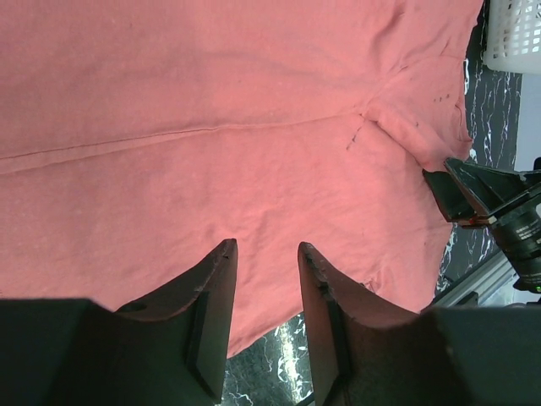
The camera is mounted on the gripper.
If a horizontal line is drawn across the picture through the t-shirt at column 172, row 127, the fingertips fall below it.
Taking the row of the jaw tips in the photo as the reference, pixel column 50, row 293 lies below it.
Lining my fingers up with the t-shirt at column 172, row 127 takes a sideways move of 7.8 centimeters left.
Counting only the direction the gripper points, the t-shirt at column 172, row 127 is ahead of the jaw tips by 13.2 centimeters.
